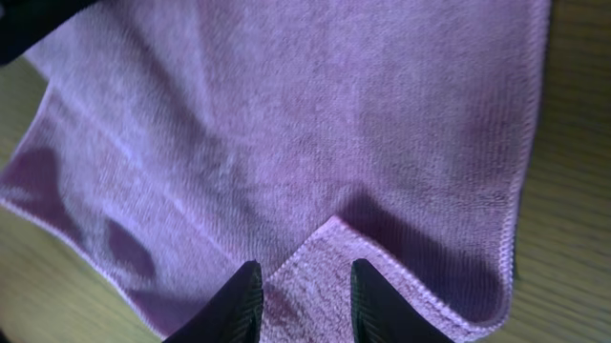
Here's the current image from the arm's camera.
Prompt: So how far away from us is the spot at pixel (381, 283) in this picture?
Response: Roughly 76 mm.

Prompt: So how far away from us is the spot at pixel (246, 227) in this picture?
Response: Roughly 172 mm.

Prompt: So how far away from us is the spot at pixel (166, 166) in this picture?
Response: Roughly 180 mm.

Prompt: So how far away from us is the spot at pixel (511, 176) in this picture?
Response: Roughly 125 mm.

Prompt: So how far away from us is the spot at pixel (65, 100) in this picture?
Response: Roughly 192 mm.

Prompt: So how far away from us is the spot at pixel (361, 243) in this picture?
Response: Roughly 148 mm.

